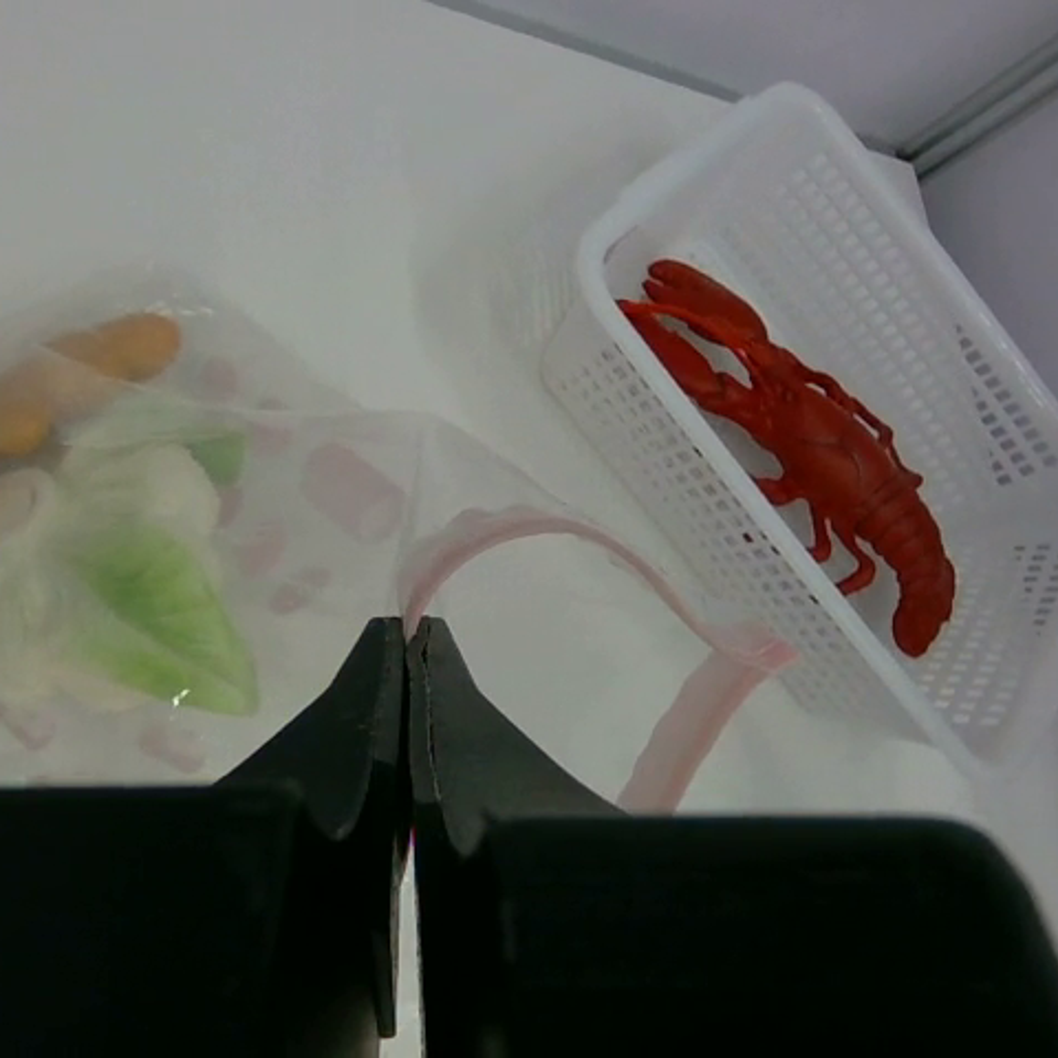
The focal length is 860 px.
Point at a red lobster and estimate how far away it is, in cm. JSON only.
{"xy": [838, 457], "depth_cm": 49.3}
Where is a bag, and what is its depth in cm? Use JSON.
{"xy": [93, 519], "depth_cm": 33.6}
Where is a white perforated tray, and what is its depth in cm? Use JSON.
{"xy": [774, 203], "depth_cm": 55.0}
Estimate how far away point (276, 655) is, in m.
0.373
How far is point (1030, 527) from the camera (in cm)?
54.7
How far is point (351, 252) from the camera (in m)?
0.470
